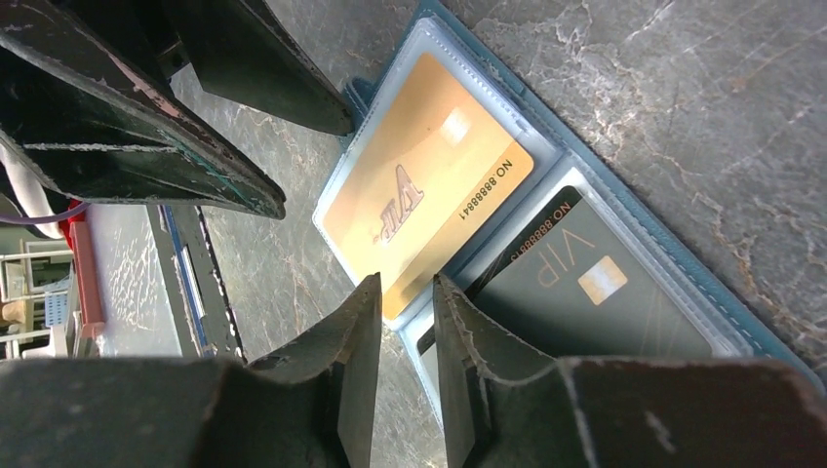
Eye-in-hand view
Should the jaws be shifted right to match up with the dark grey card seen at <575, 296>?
yes
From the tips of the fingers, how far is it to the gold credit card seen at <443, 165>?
0.043 meters
